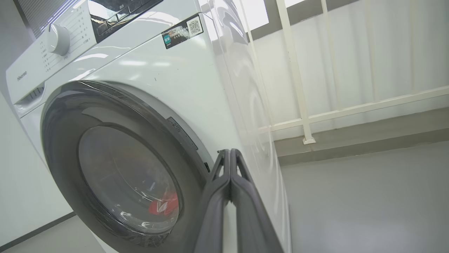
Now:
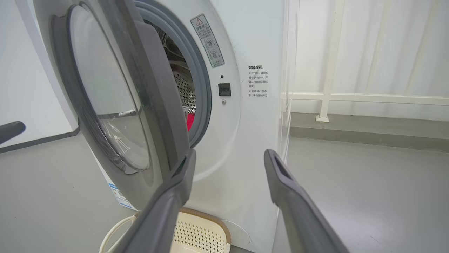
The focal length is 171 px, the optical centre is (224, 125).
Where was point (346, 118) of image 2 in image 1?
[331, 134]
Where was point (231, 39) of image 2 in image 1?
[197, 133]
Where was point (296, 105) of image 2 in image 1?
[281, 133]
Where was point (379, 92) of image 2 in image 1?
[351, 105]
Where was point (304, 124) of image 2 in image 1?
[293, 151]
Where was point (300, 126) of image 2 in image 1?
[290, 153]
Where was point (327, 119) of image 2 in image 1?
[314, 140]
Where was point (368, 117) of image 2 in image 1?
[351, 128]
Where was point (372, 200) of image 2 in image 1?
[377, 215]
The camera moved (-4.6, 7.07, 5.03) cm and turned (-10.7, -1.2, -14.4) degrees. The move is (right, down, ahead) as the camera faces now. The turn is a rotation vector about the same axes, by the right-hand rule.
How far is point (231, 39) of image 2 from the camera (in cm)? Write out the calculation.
Same point in image 1: (197, 133)
Lens distortion: small
Corrected for the turn = (197, 133) rotated by (10.7, 1.2, 14.4) degrees = (203, 95)
Parallax in y = 95 - 39 = 56 px
Pixels from centre = 95 - 125 = -30 px
Depth = (focal length × move down - pixels from centre × move ahead) / parallax = (171 × 7.07 - (-30) × 5.03) / 56 = (1208.97 - (-150.9)) / 56 = 1359.87 / 56 = 24.3 cm
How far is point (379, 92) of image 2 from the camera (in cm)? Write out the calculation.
Same point in image 1: (351, 105)
Lens distortion: too large to triangulate
Depth ≈ 89.8 cm
